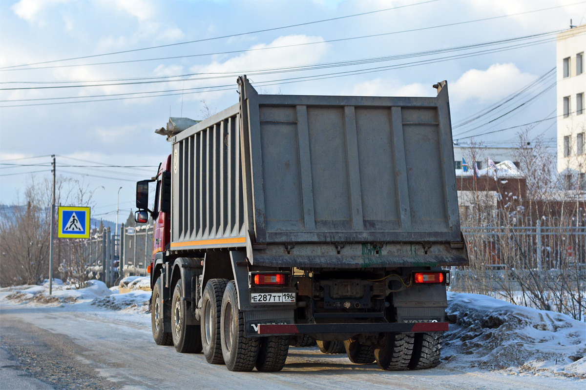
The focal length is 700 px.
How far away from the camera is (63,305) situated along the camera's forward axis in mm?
21578

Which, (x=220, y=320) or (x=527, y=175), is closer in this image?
(x=220, y=320)

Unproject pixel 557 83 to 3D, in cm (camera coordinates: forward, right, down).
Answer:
(5922, 2252, -949)

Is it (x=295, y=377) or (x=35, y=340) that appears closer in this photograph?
(x=295, y=377)

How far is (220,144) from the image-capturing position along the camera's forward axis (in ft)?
29.7

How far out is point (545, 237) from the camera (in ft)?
48.4

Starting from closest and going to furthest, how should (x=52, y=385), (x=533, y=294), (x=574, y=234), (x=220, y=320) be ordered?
(x=52, y=385)
(x=220, y=320)
(x=533, y=294)
(x=574, y=234)

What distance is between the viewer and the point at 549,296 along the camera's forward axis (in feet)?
35.9

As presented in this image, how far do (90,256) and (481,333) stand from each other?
23534 mm

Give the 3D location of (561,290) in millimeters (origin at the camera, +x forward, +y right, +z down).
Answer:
(10641, 4099, 1466)

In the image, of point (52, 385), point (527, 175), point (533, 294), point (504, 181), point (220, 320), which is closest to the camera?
point (52, 385)

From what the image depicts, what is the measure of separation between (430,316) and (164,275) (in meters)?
5.17

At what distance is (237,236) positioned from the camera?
8.20 metres

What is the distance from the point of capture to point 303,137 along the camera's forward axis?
802cm

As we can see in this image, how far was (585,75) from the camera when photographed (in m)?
56.5

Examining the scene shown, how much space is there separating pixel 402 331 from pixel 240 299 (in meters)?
1.89

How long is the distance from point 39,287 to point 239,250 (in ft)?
70.5

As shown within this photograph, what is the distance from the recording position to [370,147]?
8172 mm

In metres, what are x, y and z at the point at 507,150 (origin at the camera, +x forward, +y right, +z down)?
(76.06, 23.44, -4.88)

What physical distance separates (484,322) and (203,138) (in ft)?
15.3

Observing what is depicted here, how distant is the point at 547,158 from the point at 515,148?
2.72m

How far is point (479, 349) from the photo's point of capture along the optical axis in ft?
29.2

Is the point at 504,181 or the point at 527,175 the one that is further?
the point at 504,181
